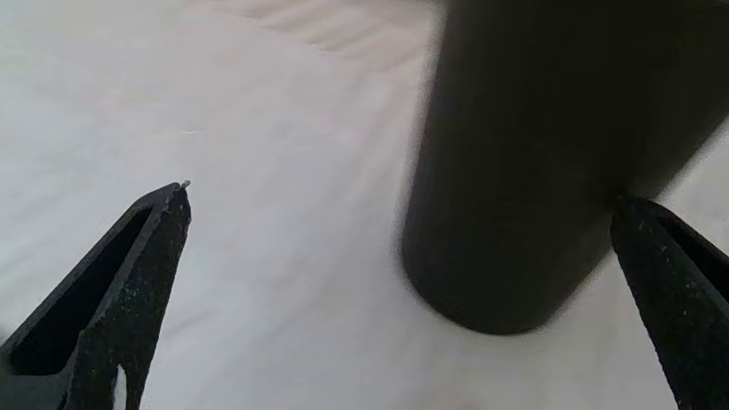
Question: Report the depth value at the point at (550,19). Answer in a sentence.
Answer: The camera is 109 millimetres from the point at (550,19).

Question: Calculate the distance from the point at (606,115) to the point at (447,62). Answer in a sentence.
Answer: It comes to 40 millimetres.

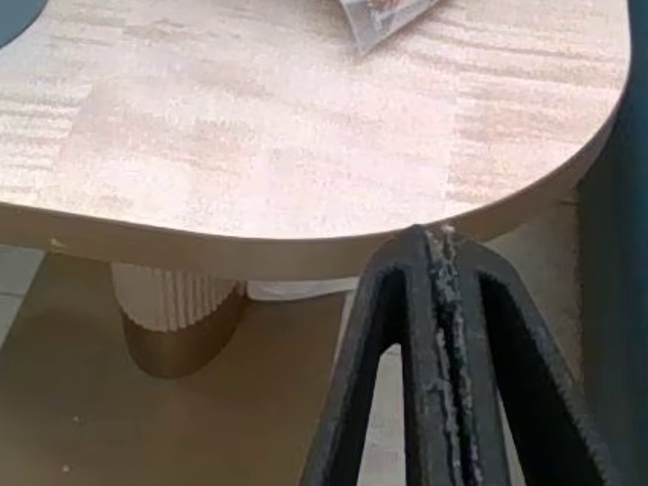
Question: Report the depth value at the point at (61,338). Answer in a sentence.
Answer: The camera is 1213 millimetres from the point at (61,338).

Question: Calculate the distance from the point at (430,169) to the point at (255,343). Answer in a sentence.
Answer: It comes to 915 millimetres.

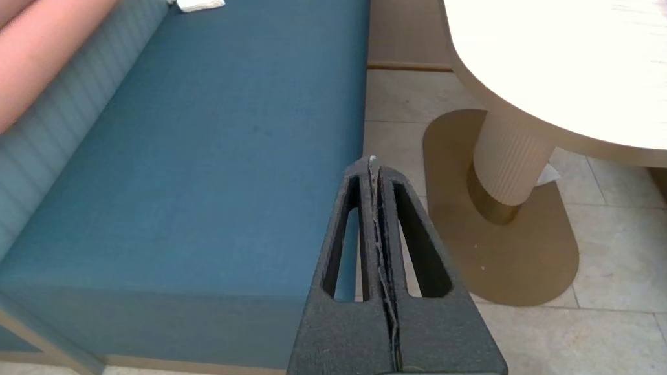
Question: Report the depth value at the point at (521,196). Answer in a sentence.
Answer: The camera is 1114 millimetres from the point at (521,196).

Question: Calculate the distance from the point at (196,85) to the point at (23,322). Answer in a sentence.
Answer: It comes to 508 millimetres.

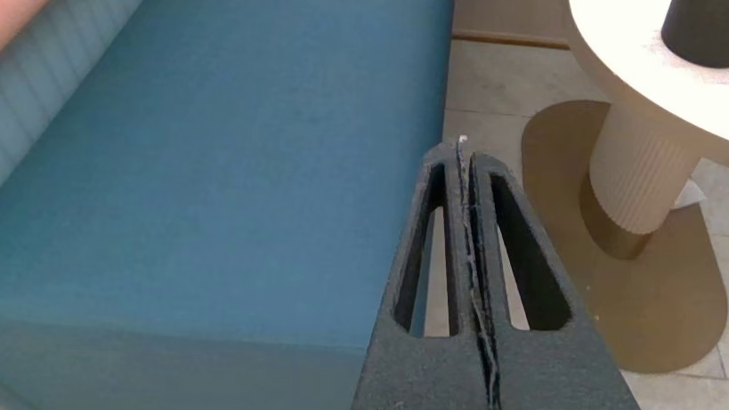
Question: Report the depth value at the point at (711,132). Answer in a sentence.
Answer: The camera is 334 millimetres from the point at (711,132).

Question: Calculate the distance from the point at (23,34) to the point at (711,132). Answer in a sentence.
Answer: It comes to 748 millimetres.

